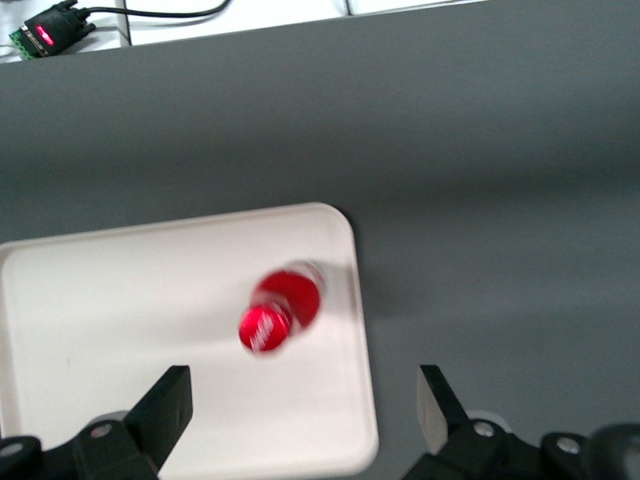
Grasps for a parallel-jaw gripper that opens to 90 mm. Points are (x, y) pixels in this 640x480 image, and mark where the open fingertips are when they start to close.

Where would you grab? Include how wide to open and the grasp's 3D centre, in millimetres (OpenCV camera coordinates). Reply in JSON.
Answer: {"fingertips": [[261, 266], [295, 365]], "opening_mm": 65, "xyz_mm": [-28, 47, 238]}

